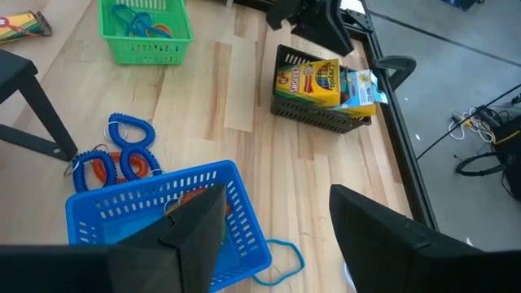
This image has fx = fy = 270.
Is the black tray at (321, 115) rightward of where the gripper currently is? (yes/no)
yes
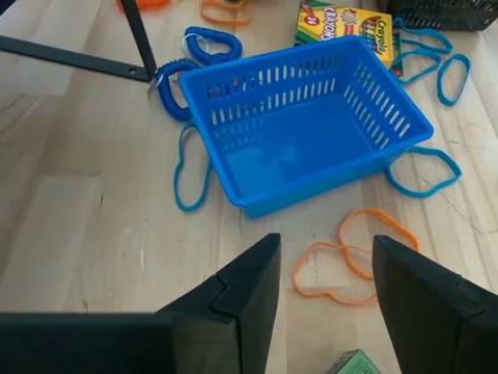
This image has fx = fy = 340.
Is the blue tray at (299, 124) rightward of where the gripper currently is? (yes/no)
no
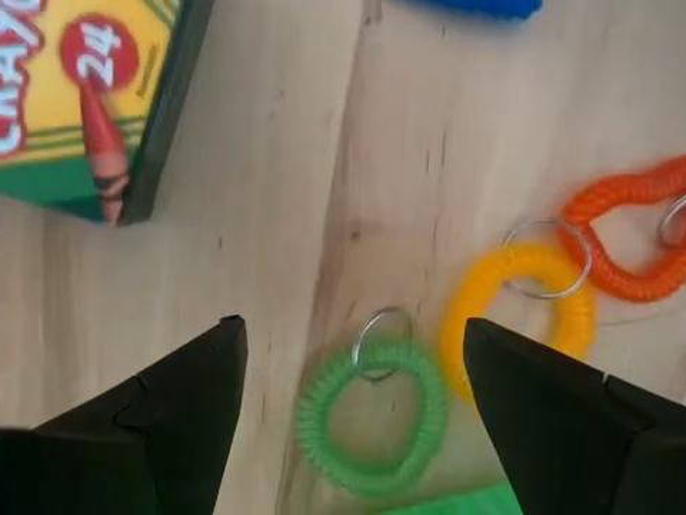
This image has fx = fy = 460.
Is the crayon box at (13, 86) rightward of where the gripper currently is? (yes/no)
no
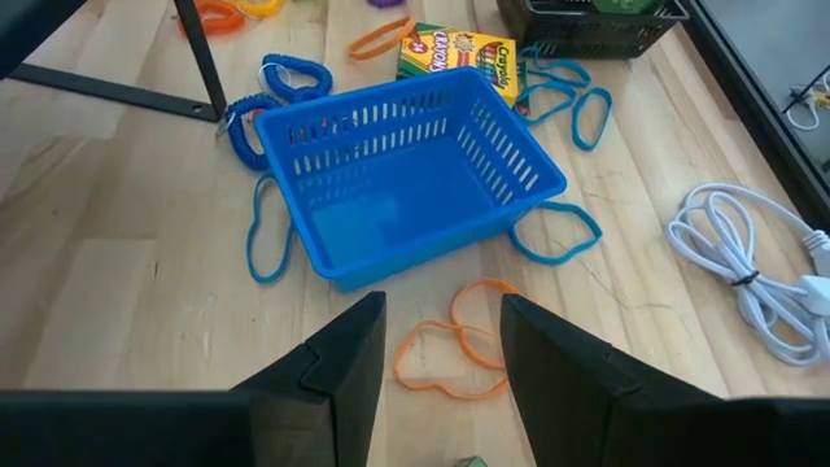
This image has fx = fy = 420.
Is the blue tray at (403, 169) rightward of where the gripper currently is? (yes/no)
no
